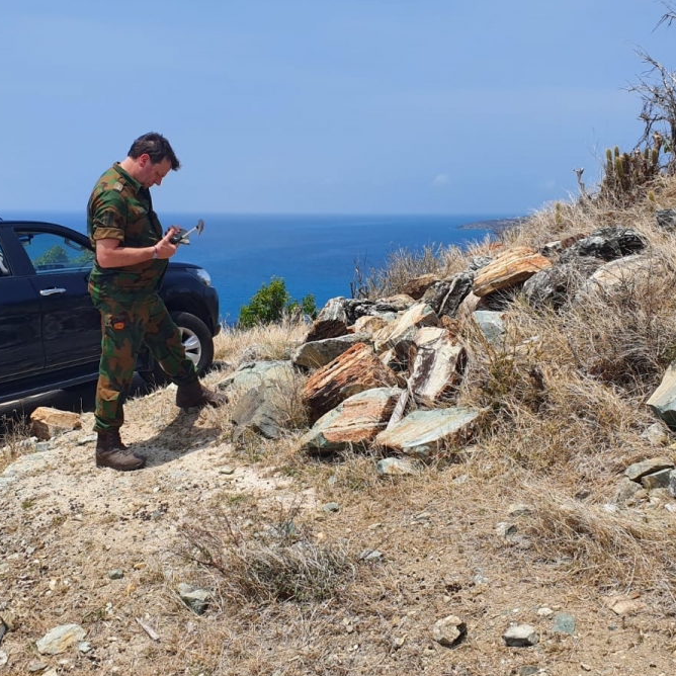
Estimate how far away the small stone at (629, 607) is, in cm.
324.4
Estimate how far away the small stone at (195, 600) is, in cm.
382.0
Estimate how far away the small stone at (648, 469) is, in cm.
402.7
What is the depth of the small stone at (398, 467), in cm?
469.9
